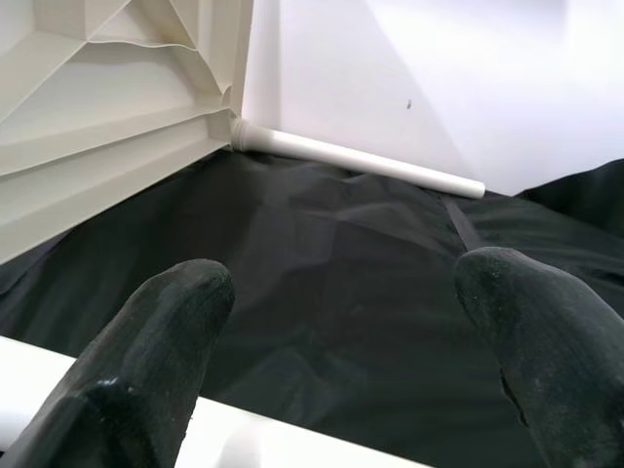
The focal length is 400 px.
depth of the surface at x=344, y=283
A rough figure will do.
About 27 centimeters.
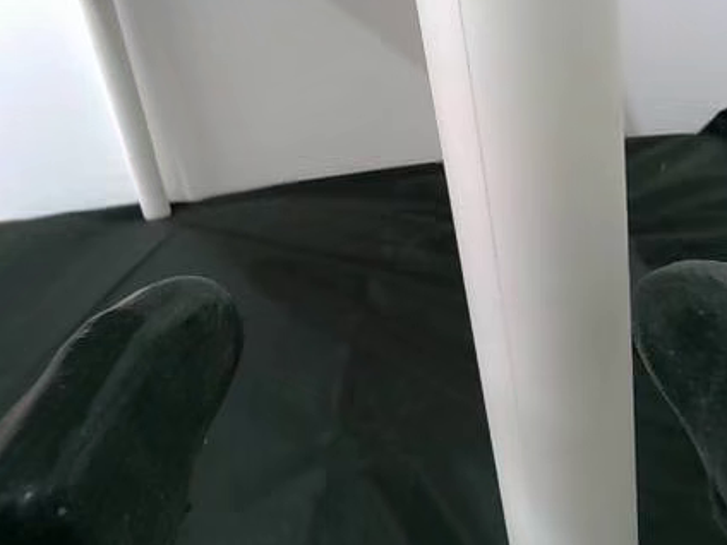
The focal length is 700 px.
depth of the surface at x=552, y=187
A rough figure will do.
About 12 centimeters.
